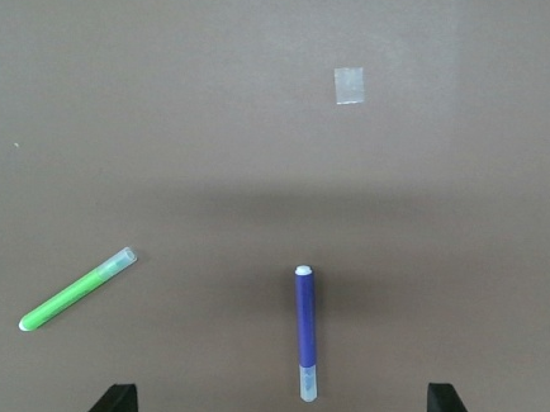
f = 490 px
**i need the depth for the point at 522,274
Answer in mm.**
429 millimetres

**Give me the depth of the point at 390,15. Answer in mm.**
402 millimetres

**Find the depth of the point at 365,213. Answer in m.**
0.436 metres

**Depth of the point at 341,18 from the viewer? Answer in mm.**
407 millimetres

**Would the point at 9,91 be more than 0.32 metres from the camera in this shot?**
yes

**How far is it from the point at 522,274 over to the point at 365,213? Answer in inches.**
6.1 inches

